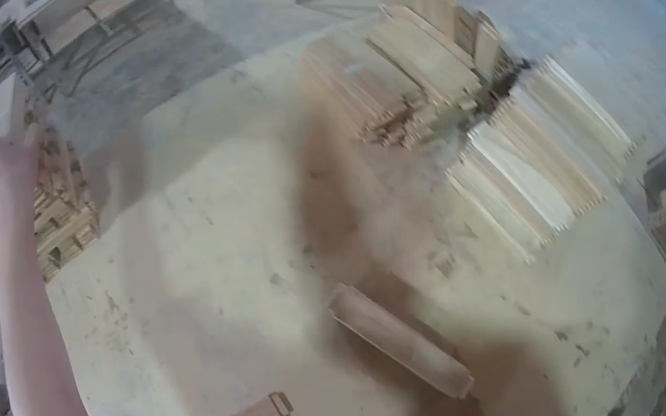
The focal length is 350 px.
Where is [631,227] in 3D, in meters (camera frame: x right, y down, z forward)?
(0.744, 0.015, 0.646)

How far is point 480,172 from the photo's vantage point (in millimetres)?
644

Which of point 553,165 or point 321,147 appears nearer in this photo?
point 553,165

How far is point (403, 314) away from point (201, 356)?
0.337 metres

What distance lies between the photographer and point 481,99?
2.303 ft

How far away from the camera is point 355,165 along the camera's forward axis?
0.663 metres

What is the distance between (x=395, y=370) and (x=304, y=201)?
328mm

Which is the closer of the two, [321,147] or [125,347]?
[125,347]

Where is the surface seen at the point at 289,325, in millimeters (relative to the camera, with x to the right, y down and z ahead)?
(-70, 183, 531)

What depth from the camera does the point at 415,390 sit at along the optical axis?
1.593 feet

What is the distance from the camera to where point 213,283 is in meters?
0.554

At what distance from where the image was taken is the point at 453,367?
444mm

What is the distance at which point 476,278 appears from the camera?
23.01 inches

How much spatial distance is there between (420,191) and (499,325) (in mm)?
284

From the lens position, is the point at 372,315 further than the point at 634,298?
No

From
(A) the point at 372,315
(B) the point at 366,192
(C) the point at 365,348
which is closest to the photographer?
(A) the point at 372,315

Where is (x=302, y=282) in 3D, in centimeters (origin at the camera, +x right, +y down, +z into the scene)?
(-5.0, 12.1, 56.4)

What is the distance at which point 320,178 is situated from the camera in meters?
0.651

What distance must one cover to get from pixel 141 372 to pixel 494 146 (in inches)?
28.36

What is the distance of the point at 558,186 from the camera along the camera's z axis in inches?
20.99

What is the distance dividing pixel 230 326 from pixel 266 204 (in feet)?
0.734

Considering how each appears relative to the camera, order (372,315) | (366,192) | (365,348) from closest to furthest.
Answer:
(372,315) → (365,348) → (366,192)

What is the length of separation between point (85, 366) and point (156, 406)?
0.171 m
